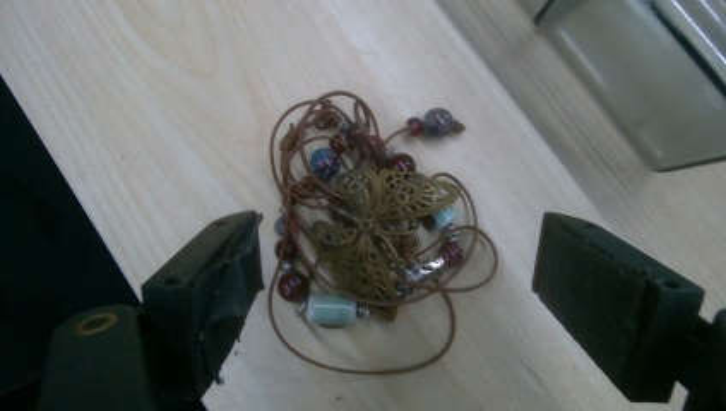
Euclidean distance the pale wooden worktop @ column 172, row 103 to point column 322, row 338 - 0.10 m
depth of point column 446, row 100 - 0.13 m
